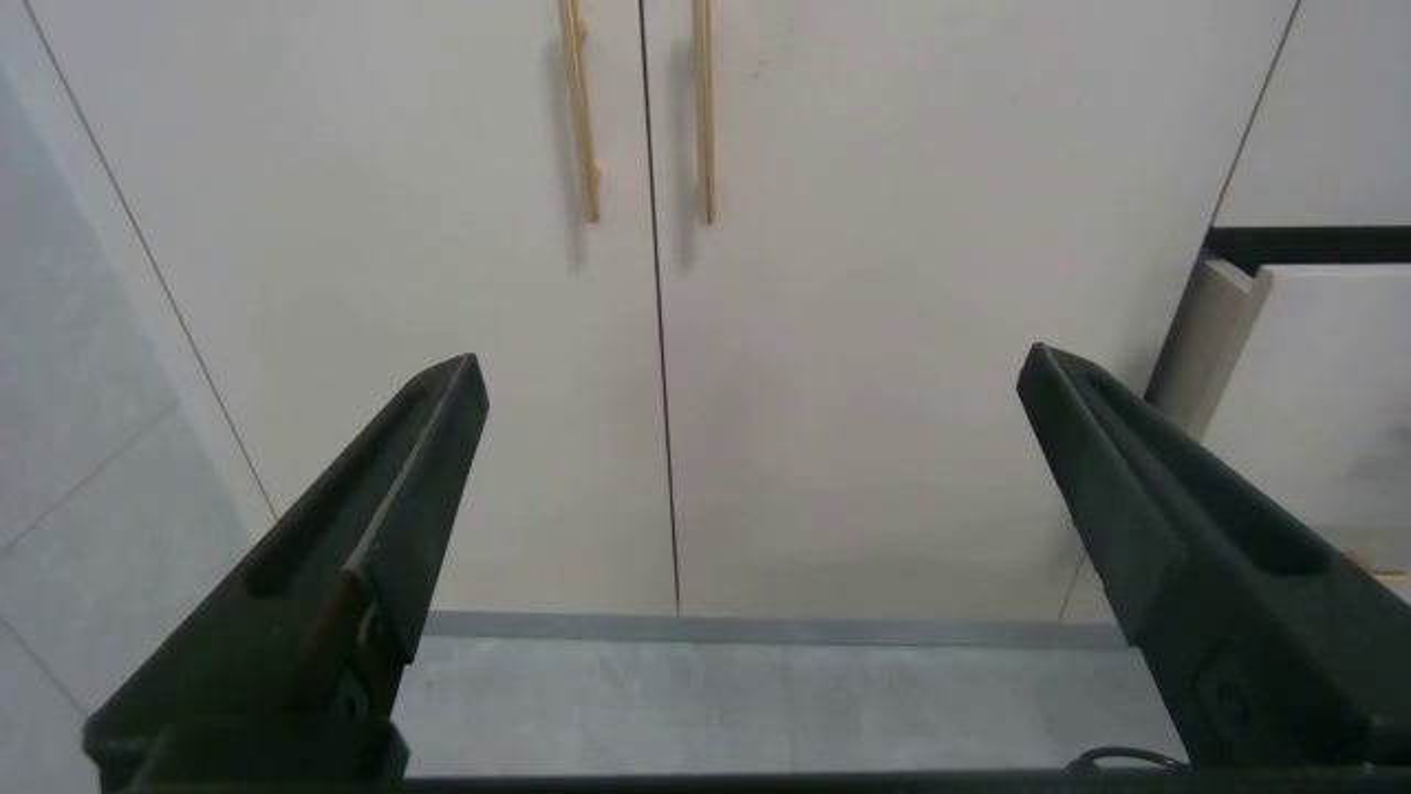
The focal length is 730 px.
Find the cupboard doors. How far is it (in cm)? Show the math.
Pixel: (885, 287)
Edges: (664, 310), (1173, 310)
Apparent size = 1173 - 664 = 509 px
Physical size ≈ 37.3 cm
Depth = focal length · physical size / apparent size = 730 · 37.3 / 509 = 53.5 cm
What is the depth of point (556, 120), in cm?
46.3
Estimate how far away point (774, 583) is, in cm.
69.9
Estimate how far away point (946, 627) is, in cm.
76.9
